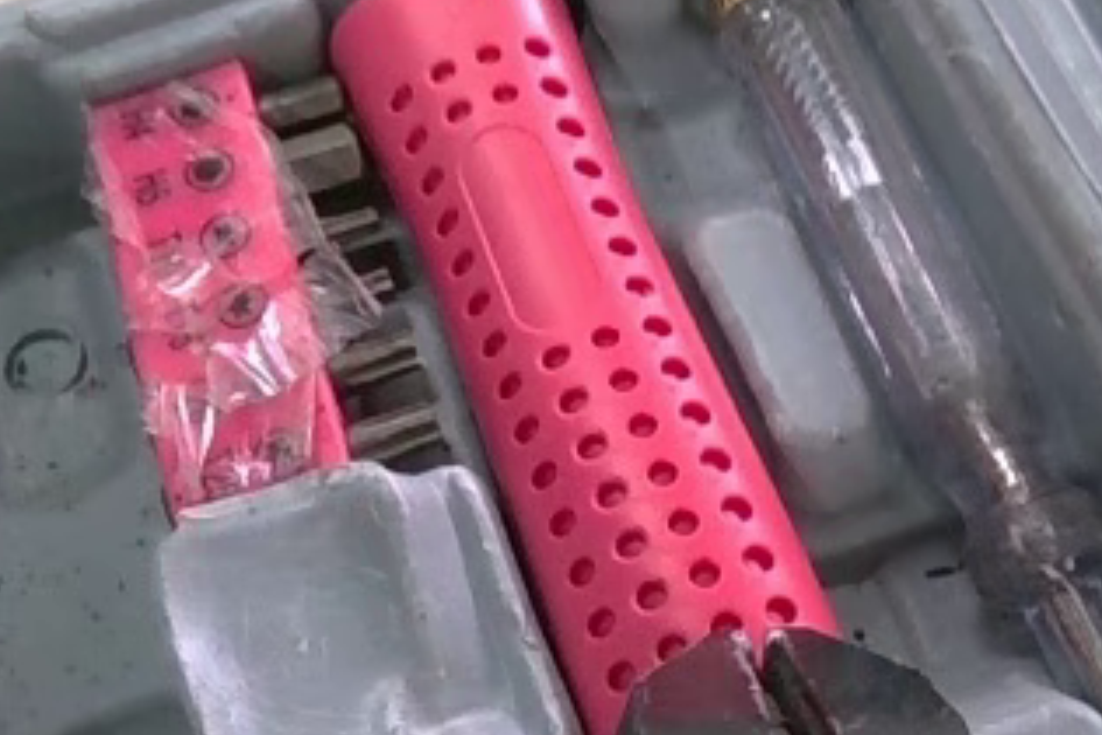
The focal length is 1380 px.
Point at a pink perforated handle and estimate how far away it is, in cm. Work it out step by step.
Position in the image: (568, 323)
Edge pixels: (462, 380), (677, 285)
Span in pixels = √((677 − 462)² + (380 − 285)²) = 235 px
Real span ≈ 2.0 cm
Distance = focal length × real span / span in pixels = 1380 × 2.0 / 235 = 11.7 cm
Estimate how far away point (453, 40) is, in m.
0.123
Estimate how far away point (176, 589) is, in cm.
10.9
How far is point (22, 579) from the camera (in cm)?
12.1
